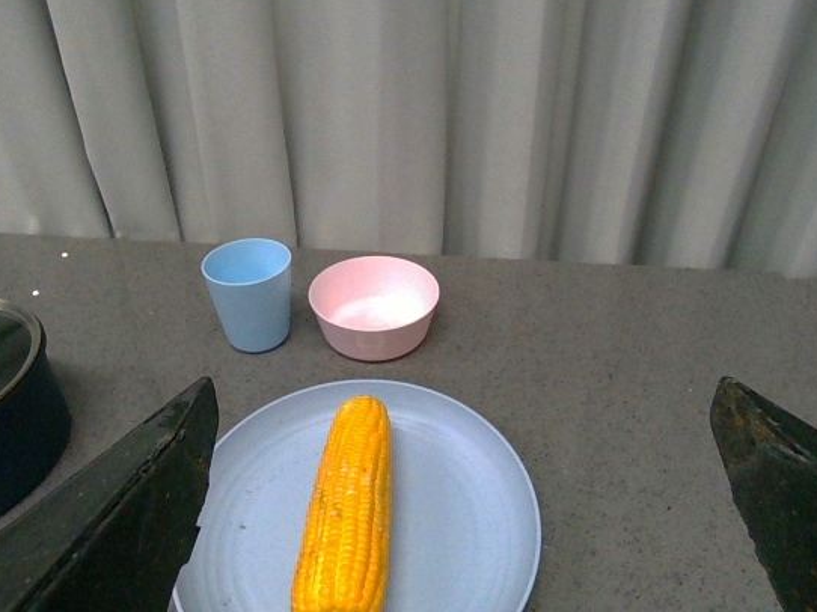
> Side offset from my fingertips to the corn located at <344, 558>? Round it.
Left 4 cm
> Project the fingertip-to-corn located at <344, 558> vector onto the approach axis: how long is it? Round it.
12 cm
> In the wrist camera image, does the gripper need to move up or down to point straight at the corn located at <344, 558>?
Down
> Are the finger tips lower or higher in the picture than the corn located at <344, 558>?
Higher
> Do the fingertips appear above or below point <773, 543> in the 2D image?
Above
